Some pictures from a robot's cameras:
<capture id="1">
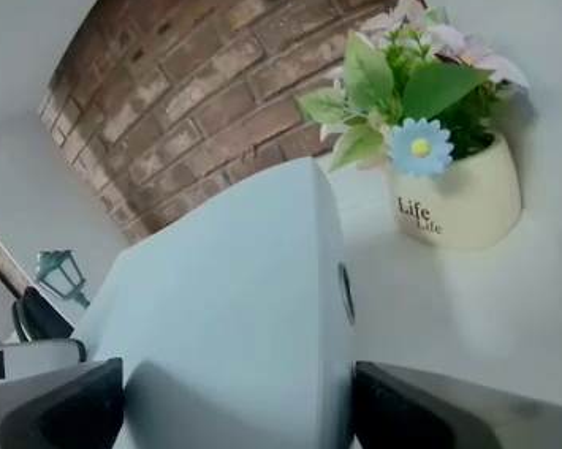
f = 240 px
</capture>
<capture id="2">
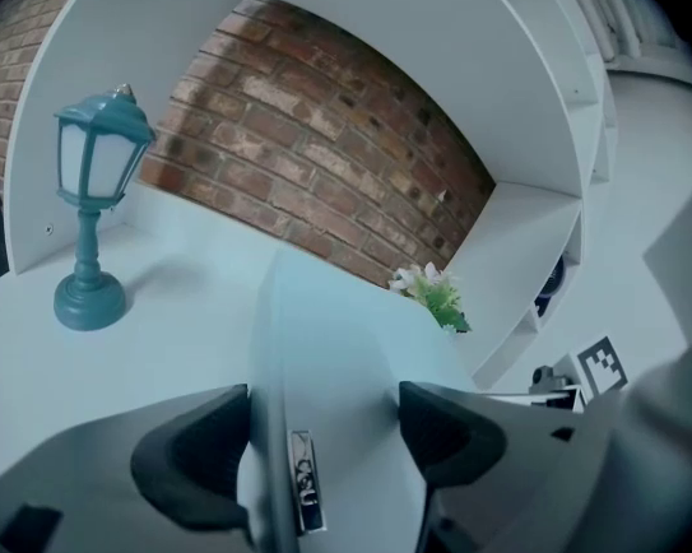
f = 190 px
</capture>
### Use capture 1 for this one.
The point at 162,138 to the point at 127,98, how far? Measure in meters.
The distance is about 0.117 meters.

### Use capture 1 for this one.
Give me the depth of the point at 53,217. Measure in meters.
Roughly 0.375 meters.

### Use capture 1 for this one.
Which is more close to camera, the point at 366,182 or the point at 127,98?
Going with the point at 366,182.

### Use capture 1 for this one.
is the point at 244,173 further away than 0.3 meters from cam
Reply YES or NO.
YES

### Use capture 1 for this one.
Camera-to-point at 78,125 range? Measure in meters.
The camera is 0.459 meters from the point at 78,125.

